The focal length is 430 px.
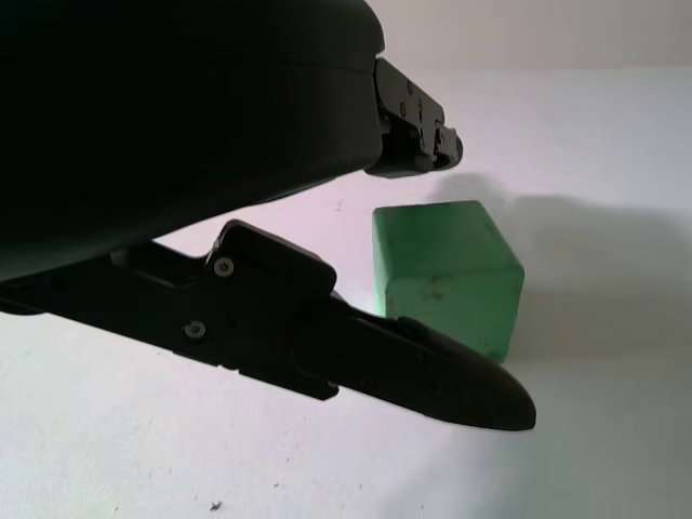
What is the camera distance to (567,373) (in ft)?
0.533

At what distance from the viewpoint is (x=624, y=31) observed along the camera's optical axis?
1.284 ft

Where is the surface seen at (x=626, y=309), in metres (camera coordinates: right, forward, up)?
(0.122, 0.183, -0.024)

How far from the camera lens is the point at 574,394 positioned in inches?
6.13

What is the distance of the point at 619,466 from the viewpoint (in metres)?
0.136

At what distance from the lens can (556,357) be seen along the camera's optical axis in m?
0.168

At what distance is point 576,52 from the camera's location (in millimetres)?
407

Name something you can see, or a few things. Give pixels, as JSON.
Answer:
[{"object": "green block", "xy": [448, 270]}]

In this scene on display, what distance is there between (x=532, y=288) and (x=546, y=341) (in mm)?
31

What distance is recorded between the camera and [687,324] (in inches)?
6.82

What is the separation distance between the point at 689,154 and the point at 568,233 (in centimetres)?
12.0

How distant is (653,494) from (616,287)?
92 mm

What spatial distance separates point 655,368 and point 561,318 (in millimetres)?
37

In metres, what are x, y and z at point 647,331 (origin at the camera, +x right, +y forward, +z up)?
(0.124, 0.173, -0.031)

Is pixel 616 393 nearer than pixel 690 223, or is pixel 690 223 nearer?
pixel 616 393

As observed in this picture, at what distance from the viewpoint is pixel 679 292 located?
0.612 ft
